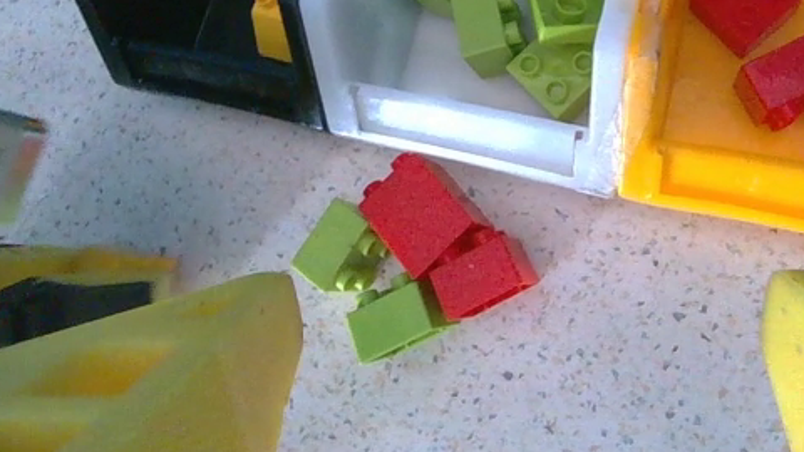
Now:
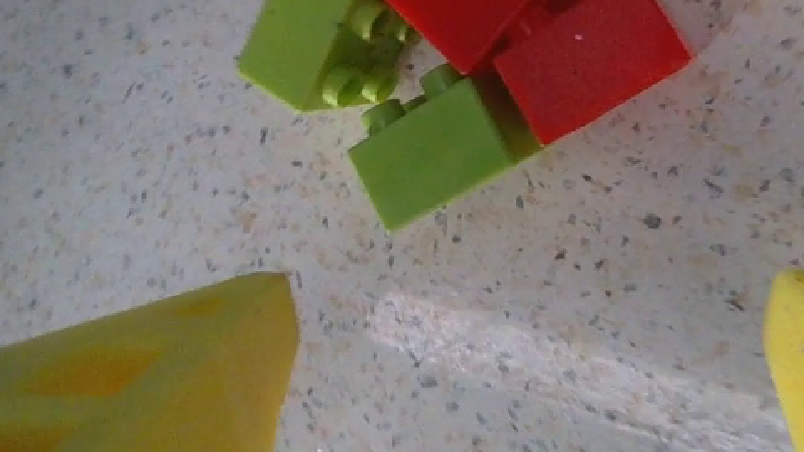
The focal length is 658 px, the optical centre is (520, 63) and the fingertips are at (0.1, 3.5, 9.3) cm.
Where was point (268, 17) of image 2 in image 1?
[314, 238]
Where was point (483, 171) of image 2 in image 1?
[417, 332]
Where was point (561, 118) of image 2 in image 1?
[462, 307]
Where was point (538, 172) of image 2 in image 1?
[448, 341]
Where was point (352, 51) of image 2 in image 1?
[356, 260]
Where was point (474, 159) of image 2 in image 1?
[413, 326]
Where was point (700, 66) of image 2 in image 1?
[540, 287]
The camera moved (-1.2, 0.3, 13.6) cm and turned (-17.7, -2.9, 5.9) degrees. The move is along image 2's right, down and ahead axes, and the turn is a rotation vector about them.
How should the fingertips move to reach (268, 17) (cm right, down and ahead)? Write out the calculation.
In image 1: (314, 238)
Lens distortion: small
Without the rotation = (314, 238) rotated by (17.7, 2.9, -5.9) degrees = (365, 48)
Parallax in x = 365 - 268 = 97 px
Pixels from centre = 365 - 520 = -155 px
Depth = (focal length * move right - pixels from centre * move ahead) / parallax = (658 * (-1.2) - (-155) * 13.6) / 97 = (-789.6 - (-2108)) / 97 = 1318.4 / 97 = 13.6 cm
Right of the camera = (x - centre x) * depth / focal length = (268 - 520) * 13.6 / 658 = -5.2 cm
Down from the camera = (y - centre y) * depth / focal length = (17 - 63) * 13.6 / 658 = -1.0 cm
Offset = (right, down, depth) - fingertips = (-5.2, -1.0, 13.6) - (0.1, 3.5, 9.3) = (-5.3, -4.5, 4.3) cm
If I closed now, would that point be between the fingertips? no
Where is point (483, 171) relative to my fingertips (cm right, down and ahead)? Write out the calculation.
In image 1: (417, 332)
Lens distortion: too large to triangulate
Depth by eye: about 12.4 cm
Right of the camera = (x - centre x) * depth / focal length = (483 - 520) * 12.4 / 658 = -0.7 cm
Down from the camera = (y - centre y) * depth / focal length = (171 - 63) * 12.4 / 658 = 2.0 cm
Offset = (right, down, depth) - fingertips = (-0.7, 2.0, 12.4) - (0.1, 3.5, 9.3) = (-0.8, -1.5, 3.1) cm
If I closed now, would that point be between the fingertips? no
